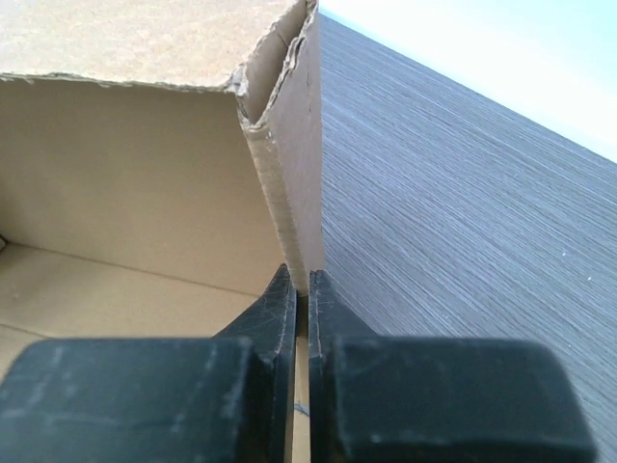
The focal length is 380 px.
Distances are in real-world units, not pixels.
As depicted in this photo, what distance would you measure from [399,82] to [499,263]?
0.701ft

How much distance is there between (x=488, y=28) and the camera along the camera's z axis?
407mm

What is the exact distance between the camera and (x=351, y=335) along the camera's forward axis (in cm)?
8.2

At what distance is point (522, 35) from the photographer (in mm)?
395

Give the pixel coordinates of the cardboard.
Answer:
[289,174]

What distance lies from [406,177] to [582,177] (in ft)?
0.44

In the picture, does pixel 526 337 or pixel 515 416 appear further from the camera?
pixel 526 337

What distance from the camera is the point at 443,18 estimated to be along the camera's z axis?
0.42m

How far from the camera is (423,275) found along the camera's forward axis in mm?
250

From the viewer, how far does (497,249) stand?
257mm

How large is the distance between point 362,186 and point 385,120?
84 mm

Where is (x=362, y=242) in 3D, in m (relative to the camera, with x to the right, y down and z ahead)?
(0.038, 0.008, 0.268)

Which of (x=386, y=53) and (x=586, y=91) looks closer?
(x=586, y=91)

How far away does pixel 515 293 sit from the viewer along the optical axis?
0.24 metres

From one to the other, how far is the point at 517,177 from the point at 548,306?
10.8cm

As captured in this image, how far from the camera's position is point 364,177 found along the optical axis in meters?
0.30

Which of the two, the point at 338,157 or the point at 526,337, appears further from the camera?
the point at 338,157

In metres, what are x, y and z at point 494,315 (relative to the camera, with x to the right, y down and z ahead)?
(0.113, 0.052, 0.230)
